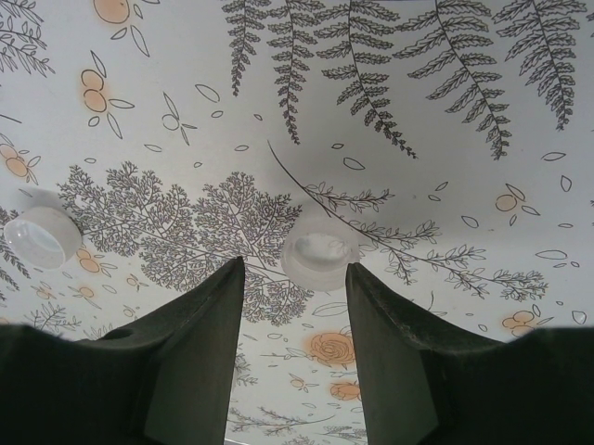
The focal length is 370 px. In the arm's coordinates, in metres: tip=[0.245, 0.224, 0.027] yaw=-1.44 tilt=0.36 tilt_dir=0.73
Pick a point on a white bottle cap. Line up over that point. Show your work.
White bottle cap: at (320, 247)
Where the gripper would land: (302, 244)
Error right in the image ≈ 0.008 m
Error up in the image ≈ -0.001 m
Image right, in the arm's axes = (cos(yaw), sin(yaw)) = (cos(-1.44), sin(-1.44)) = (0.130, -0.991)
Image up, in the arm's axes = (-sin(yaw), cos(yaw)) = (0.991, 0.130)
Move = error right · image right + error up · image up = 0.008 · (0.130, -0.991) + (-0.001) · (0.991, 0.130) = (0.000, -0.008) m
New position = tip + move = (0.245, 0.224) + (0.000, -0.008) = (0.245, 0.216) m
Distance to move = √(0.000² + (-0.008)²) = 0.008 m
Lined up already (within 0.02 m)? 0.008 < 0.02, so yes
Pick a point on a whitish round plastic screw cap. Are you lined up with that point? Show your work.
Whitish round plastic screw cap: at (42, 235)
Where the gripper would land: (302, 244)
Error right in the image ≈ -0.132 m
Error up in the image ≈ -0.009 m (measured parallel to the ground, though from here the point appears above the landing spot)
Image right, in the arm's axes = (cos(yaw), sin(yaw)) = (cos(-1.44), sin(-1.44)) = (0.130, -0.991)
Image up, in the arm's axes = (-sin(yaw), cos(yaw)) = (0.991, 0.130)
Move = error right · image right + error up · image up = -0.132 · (0.130, -0.991) + (-0.009) · (0.991, 0.130) = (-0.026, 0.130) m
New position = tip + move = (0.245, 0.224) + (-0.026, 0.130) = (0.219, 0.354) m
Distance to move = √((-0.026)² + 0.130²) = 0.133 m
Lined up (within 0.02 m)? 0.133 ≥ 0.02, so no
